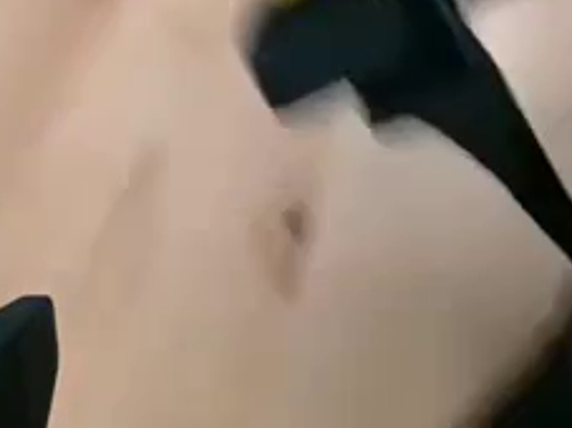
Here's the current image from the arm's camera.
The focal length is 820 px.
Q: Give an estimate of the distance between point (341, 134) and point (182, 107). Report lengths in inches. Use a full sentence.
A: The Euclidean distance from point (341, 134) to point (182, 107) measures 2.1 in.
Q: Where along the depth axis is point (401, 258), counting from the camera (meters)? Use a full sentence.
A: Looking through the camera, point (401, 258) is about 0.246 m away.
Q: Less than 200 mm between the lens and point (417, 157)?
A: no
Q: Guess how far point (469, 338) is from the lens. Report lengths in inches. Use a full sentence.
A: From the lens, point (469, 338) is about 9.2 in away.
